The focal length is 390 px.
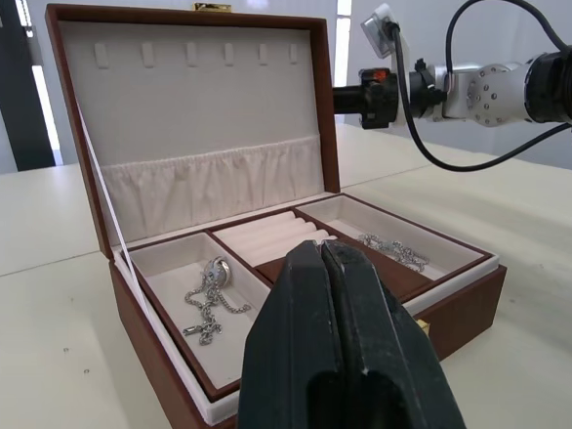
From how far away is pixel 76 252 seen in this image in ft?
1.28

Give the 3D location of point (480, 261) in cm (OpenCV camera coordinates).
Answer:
(13.7, 3.3, 27.0)

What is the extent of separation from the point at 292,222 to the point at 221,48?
0.534ft

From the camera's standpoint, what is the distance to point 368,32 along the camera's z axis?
378 millimetres

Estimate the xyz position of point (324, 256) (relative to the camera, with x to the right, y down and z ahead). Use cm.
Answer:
(0.9, 0.9, 8.5)

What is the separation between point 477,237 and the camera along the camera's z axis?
0.42 metres

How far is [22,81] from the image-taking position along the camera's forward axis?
72.0cm

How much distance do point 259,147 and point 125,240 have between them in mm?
145

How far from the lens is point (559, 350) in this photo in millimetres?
271

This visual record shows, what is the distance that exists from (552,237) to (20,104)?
0.89m

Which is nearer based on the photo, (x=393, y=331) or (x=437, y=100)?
(x=393, y=331)

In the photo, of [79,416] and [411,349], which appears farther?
[79,416]

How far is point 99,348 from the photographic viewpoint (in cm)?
26.9

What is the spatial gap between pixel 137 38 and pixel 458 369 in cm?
33.0

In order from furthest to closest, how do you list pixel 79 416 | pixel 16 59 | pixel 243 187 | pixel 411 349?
pixel 16 59
pixel 243 187
pixel 79 416
pixel 411 349

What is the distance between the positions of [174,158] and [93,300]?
13.7 cm

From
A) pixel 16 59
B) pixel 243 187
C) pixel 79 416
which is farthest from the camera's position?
pixel 16 59

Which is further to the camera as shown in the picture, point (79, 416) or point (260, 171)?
point (260, 171)

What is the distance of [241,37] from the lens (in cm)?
33.5

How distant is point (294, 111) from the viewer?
1.243ft

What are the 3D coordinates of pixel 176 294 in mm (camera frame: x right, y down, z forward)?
(-83, 61, 292)

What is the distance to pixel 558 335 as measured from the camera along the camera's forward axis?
28.5cm

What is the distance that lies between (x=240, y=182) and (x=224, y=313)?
0.431 ft
